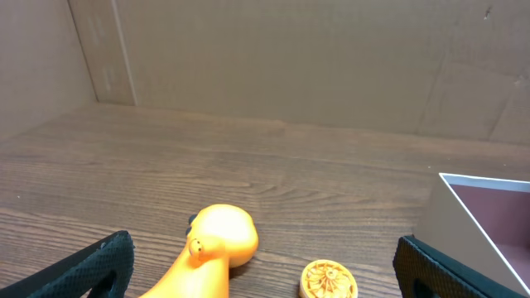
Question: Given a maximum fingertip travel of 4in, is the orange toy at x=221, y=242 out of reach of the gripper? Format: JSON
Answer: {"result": true}

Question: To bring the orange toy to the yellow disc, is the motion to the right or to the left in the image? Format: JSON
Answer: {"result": "right"}

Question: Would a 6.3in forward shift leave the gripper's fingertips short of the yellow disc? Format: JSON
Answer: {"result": false}

